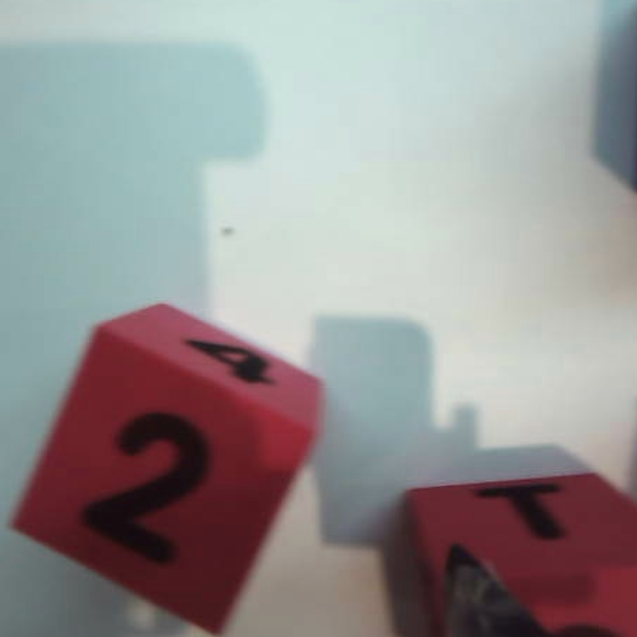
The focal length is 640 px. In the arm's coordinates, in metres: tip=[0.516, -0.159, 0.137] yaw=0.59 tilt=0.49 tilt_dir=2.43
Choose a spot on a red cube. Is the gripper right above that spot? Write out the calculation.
Red cube: pixel (166, 466)
Where the gripper would land: (239, 489)
Error right in the picture ≈ -0.016 m
Error up in the picture ≈ 0.005 m
Picture right, in the arm's axes = (cos(yaw), sin(yaw)) = (cos(0.59), sin(0.59)) = (0.831, 0.556)
Picture up, in the arm's axes = (-sin(yaw), cos(yaw)) = (-0.556, 0.831)
Move = error right × picture right + error up × picture up = -0.016 × (0.831, 0.556) + 0.005 × (-0.556, 0.831) = (-0.016, -0.005) m
Target = tip + move = (0.516, -0.159) + (-0.016, -0.005) = (0.500, -0.164) m
Length of the move = √((-0.016)² + (-0.005)²) = 0.017 m
Lined up (within 0.02 m)? 0.017 < 0.02, so yes
